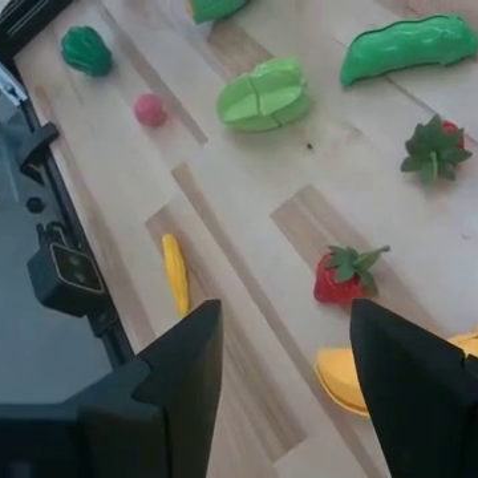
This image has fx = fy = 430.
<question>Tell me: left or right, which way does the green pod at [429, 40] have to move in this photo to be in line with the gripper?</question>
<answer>left</answer>
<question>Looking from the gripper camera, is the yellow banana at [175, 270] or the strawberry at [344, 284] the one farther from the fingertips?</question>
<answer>the yellow banana</answer>
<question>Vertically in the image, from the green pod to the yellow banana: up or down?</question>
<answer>down</answer>
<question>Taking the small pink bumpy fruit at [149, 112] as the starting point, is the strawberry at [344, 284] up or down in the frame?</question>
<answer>down</answer>
